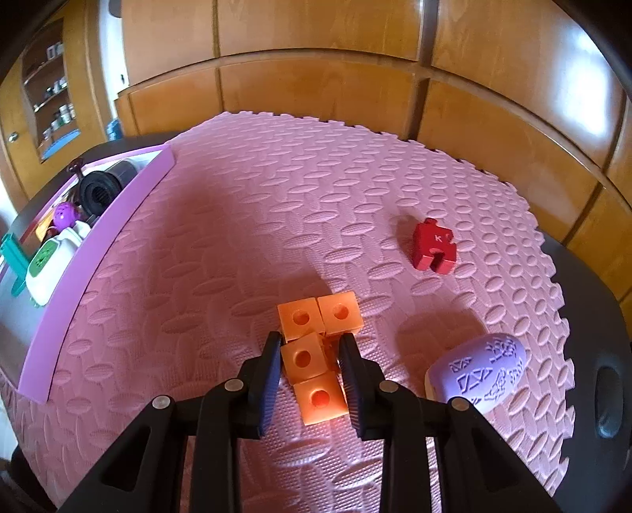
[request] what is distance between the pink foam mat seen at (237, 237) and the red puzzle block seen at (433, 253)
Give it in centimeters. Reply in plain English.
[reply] Close to 14.2 centimetres.
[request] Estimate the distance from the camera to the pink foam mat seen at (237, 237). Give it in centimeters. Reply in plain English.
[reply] Roughly 17.4 centimetres.
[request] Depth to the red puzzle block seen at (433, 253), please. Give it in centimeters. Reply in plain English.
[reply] About 15.5 centimetres.
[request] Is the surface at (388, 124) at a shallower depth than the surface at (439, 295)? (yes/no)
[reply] No
